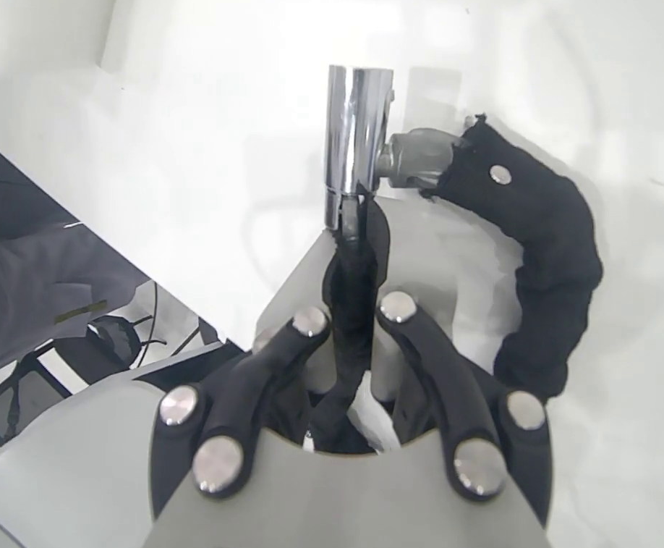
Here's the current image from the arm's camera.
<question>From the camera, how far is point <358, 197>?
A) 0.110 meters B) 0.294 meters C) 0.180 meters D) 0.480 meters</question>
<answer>A</answer>
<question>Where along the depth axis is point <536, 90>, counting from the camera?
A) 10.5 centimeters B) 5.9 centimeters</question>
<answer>A</answer>
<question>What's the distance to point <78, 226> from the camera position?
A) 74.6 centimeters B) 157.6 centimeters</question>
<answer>A</answer>
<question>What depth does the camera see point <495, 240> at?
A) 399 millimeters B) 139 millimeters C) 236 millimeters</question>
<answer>B</answer>
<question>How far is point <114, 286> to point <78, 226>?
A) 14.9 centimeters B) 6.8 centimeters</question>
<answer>A</answer>
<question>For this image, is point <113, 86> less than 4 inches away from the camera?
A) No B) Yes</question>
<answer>A</answer>
